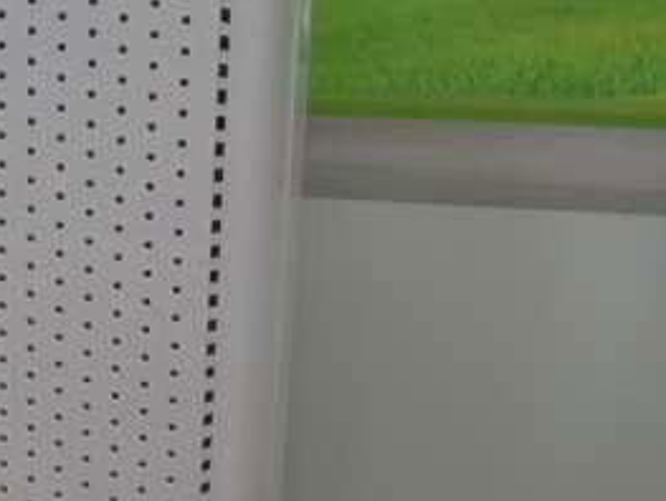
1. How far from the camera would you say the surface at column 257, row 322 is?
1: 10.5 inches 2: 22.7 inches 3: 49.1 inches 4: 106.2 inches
2
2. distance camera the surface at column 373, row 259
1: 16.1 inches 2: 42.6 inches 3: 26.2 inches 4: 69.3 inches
2
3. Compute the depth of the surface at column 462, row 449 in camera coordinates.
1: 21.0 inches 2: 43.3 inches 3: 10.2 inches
2
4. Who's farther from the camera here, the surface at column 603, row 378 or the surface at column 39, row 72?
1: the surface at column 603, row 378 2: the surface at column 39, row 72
1
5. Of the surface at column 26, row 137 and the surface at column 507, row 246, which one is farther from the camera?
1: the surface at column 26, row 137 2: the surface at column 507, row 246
2
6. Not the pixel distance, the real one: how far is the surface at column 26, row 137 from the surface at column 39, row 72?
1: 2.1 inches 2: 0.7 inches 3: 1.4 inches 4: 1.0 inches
3
